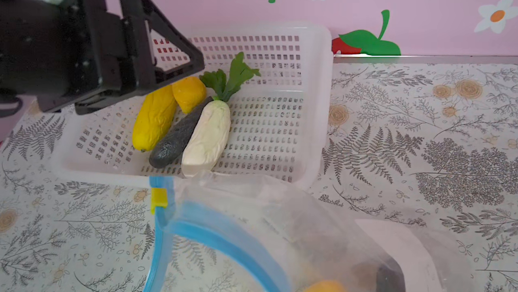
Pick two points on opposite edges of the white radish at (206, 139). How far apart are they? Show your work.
Real span ≈ 5.2 cm
Edge pixels: (192, 133), (224, 148)
Apparent span = sqrt((224 - 192)^2 + (148 - 133)^2) = 35 px
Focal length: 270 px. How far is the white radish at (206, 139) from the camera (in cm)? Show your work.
Depth = focal length * real span / apparent span = 270 * 5.2 / 35 = 40.1 cm
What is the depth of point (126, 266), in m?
0.386
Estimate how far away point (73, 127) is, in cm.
37.8
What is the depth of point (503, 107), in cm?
41.9
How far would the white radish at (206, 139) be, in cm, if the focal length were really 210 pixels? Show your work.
Depth = focal length * real span / apparent span = 210 * 5.2 / 35 = 31.2 cm
